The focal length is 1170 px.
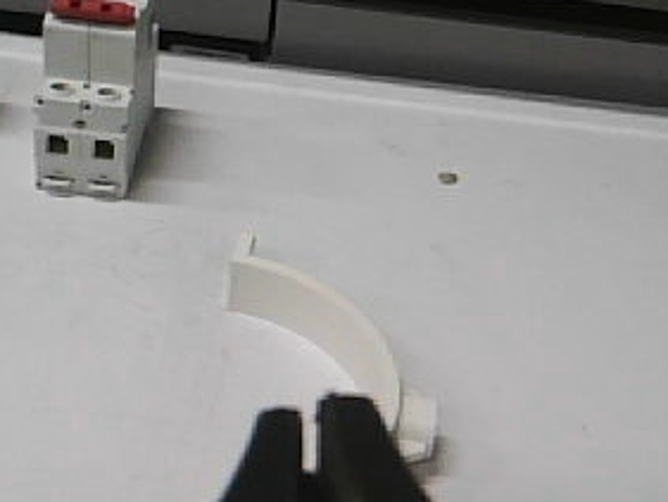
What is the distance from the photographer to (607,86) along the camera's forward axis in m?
0.567

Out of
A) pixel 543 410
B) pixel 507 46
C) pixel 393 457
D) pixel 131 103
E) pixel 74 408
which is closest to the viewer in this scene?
pixel 393 457

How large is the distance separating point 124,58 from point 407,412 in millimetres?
179

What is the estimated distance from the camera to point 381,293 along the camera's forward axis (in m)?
0.427

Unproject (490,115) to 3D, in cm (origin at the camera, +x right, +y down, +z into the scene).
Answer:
(7.4, -6.4, 55.4)

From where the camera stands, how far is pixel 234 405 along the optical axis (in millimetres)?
368

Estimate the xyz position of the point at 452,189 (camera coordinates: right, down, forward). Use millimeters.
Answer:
(50, -26, 494)

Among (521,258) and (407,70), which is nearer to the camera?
(521,258)

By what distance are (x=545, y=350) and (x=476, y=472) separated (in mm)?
69

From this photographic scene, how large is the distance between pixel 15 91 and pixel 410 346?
0.228 m

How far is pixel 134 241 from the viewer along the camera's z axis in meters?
0.435

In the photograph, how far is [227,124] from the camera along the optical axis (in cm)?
51.6

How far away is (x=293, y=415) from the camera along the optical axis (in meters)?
0.111

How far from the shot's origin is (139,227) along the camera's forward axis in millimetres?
442

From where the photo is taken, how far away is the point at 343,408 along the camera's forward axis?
0.368 ft

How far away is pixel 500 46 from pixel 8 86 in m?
0.230

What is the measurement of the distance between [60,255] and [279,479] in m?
0.339

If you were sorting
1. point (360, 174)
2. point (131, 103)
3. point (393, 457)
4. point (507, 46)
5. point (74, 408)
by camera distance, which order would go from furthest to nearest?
point (507, 46) → point (360, 174) → point (131, 103) → point (74, 408) → point (393, 457)

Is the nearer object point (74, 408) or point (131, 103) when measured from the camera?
point (74, 408)

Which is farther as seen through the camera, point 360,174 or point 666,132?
point 666,132

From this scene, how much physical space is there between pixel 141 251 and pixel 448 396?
126mm

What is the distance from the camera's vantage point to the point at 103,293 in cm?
40.7

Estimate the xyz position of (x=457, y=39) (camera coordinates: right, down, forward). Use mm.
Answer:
(59, -101, 556)
